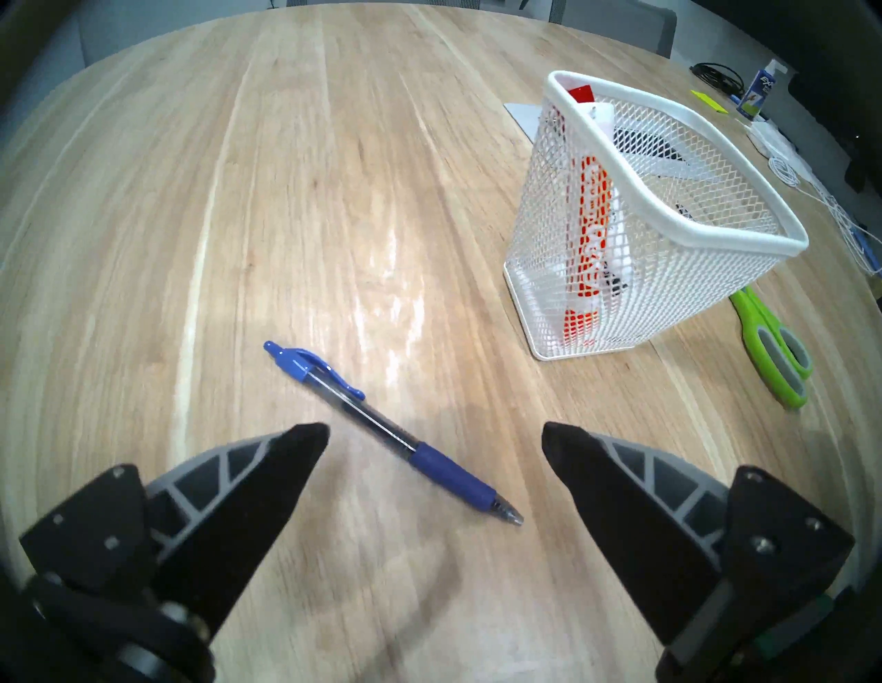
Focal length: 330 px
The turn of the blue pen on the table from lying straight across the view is 33 deg.
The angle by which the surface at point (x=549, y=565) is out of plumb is 90 deg.
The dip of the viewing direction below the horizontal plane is 60 deg.
